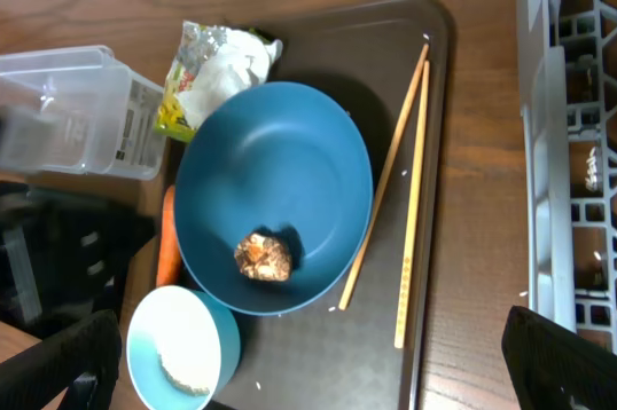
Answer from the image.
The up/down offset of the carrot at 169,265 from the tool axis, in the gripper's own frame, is 6.0 inches down.
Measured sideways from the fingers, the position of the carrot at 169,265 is 6.2 inches left.
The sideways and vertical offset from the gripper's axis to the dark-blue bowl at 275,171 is 1.6 inches left and 2.1 inches down.
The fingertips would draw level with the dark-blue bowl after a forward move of 11.0 inches.
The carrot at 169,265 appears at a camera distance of 15.7 inches.
